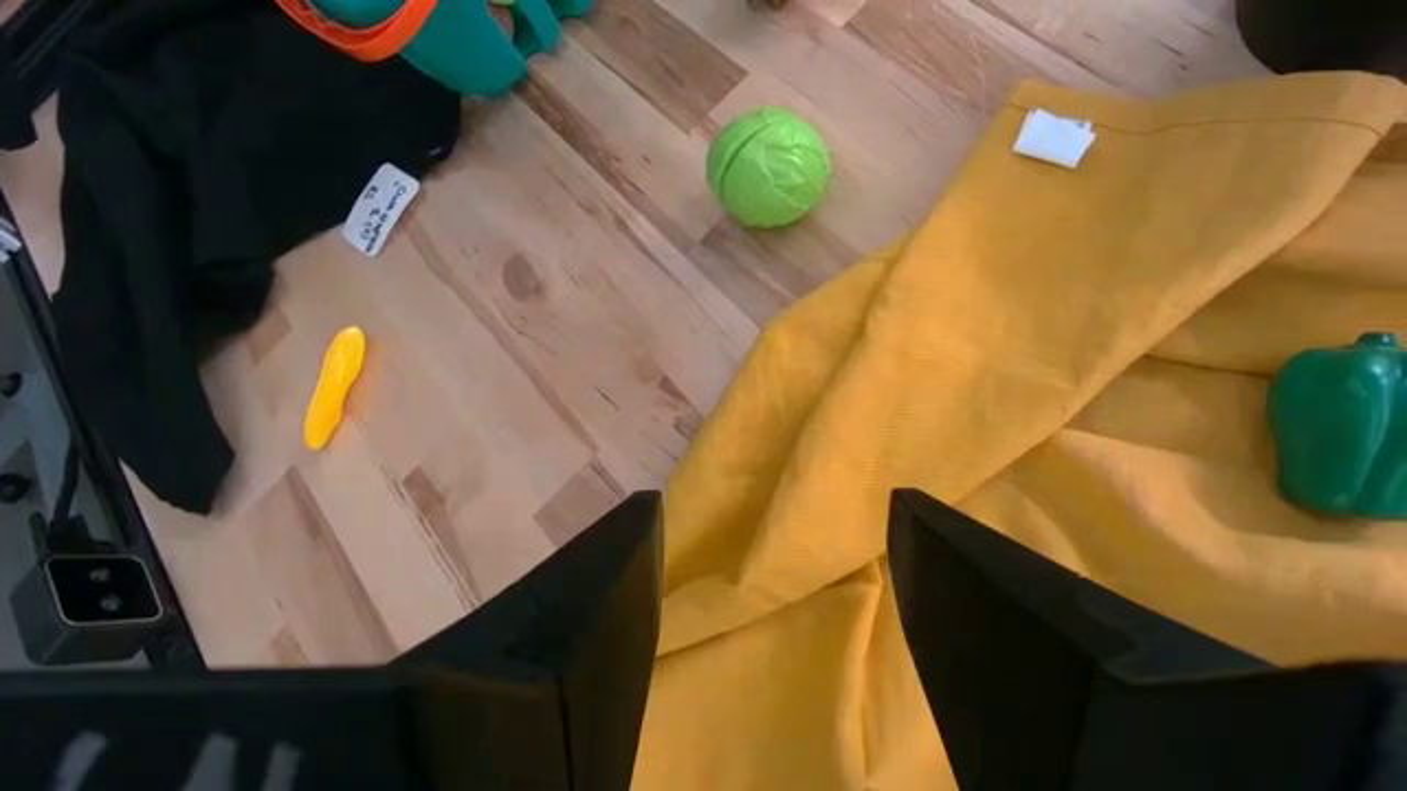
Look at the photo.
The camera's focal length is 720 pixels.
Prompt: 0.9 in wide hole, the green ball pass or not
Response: no

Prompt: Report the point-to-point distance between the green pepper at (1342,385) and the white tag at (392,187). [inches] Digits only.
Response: 17.0

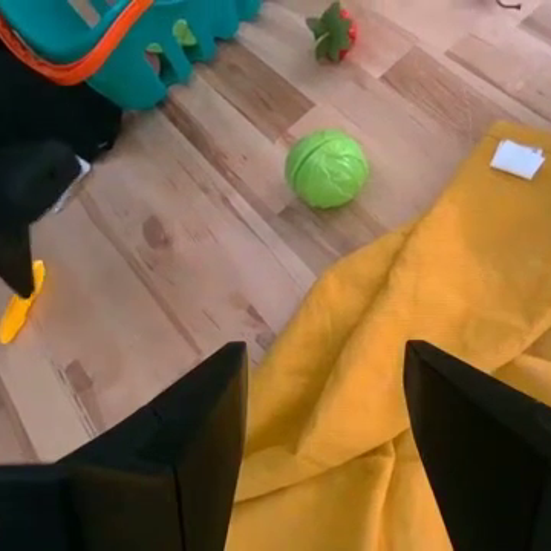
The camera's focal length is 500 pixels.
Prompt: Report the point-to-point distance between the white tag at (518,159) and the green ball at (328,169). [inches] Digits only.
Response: 4.4

